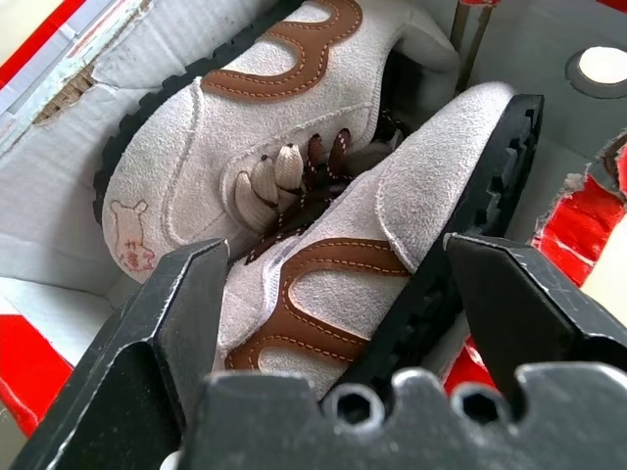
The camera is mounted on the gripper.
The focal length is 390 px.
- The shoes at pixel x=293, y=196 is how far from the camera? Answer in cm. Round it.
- It's 15 centimeters away.
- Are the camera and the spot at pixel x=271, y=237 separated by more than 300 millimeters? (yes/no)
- no
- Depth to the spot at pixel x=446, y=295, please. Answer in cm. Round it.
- Its depth is about 11 centimeters.
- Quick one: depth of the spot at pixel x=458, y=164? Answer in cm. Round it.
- Around 11 centimeters.
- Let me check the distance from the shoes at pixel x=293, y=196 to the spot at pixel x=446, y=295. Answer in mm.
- About 72 millimeters apart.
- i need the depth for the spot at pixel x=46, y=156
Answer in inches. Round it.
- Its depth is about 5 inches.
